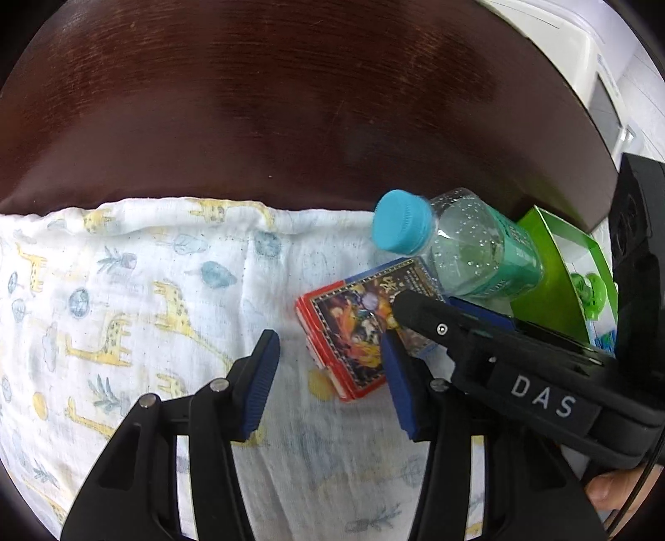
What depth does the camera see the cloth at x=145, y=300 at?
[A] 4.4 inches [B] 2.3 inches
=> A
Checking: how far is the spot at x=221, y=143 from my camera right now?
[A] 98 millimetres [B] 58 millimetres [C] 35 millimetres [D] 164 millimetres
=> A
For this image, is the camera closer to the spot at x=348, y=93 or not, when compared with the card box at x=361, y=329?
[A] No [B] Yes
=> B
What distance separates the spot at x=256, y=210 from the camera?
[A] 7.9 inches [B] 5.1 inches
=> B
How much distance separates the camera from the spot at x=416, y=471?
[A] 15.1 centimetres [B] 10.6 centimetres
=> B
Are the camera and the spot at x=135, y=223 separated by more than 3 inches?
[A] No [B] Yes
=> B
